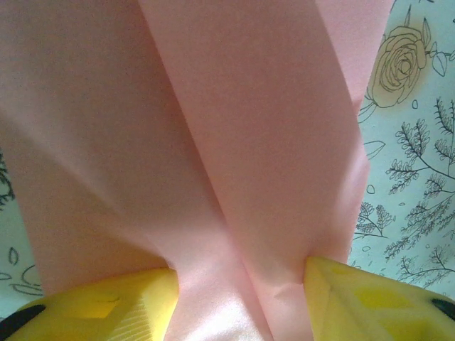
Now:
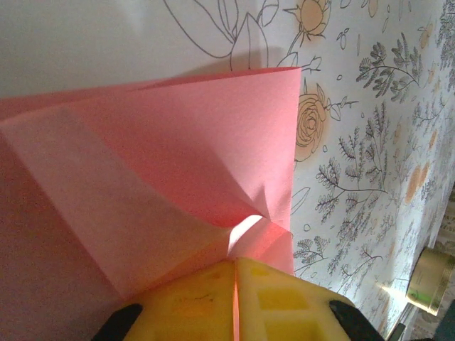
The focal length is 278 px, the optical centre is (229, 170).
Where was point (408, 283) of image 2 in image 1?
out of view
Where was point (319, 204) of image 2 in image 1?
[392, 169]
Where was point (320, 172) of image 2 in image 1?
[402, 131]
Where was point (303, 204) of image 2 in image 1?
[373, 160]
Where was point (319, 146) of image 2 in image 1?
[408, 98]
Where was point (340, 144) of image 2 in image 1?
[437, 107]
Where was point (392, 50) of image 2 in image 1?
out of view
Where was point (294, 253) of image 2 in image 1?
[349, 212]
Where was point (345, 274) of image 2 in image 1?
[405, 270]
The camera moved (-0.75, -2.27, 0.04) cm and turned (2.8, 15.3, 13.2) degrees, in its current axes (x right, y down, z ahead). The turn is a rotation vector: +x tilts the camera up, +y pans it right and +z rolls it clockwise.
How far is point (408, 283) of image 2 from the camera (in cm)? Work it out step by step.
Match in image 1: out of view, so can't triangulate
Depth ~ 42.5 cm
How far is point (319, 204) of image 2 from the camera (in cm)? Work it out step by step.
Match in image 1: (392, 169)
Lens distortion: small
Corrected for the turn = (392, 169) rotated by (-2.8, -15.3, -13.2) degrees = (302, 157)
Parallax in y = 157 - 204 = -47 px
Pixels from centre = 157 - 170 = -13 px
Depth = (focal length * move down - pixels from centre * move ahead) / parallax = (278 * (-2.27) - (-13) * 0.04) / (-47) = (-631.06 - (-0.52)) / (-47) = -630.54 / (-47) = 13.4 cm
